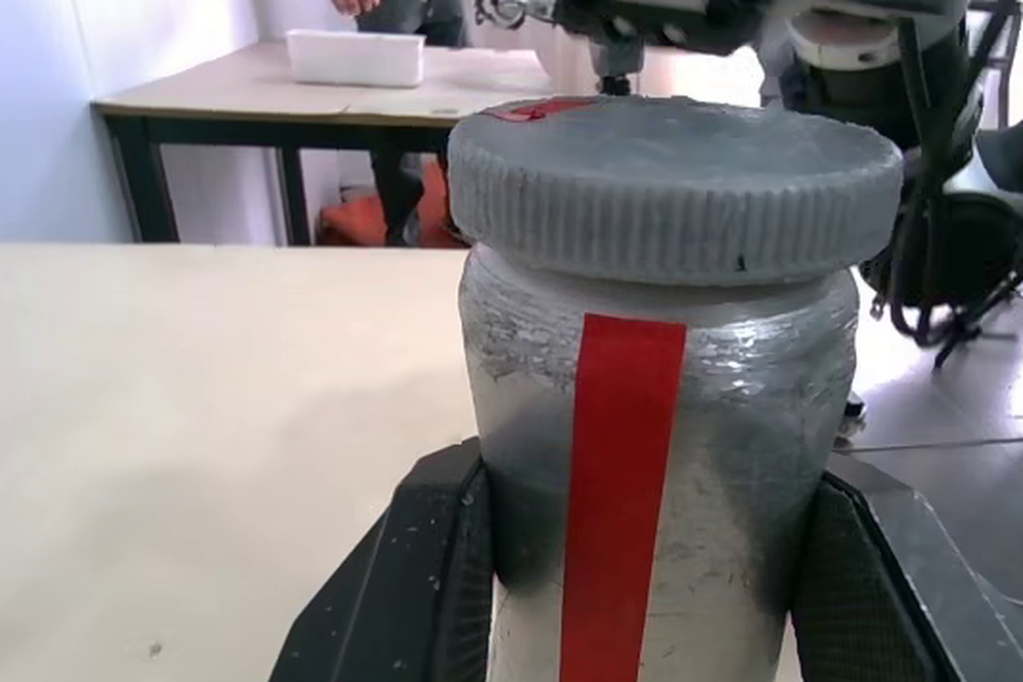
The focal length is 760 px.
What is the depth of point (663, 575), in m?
0.078
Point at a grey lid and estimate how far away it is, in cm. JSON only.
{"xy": [615, 188], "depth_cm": 6.2}
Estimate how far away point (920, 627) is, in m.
0.062
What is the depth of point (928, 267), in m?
0.334
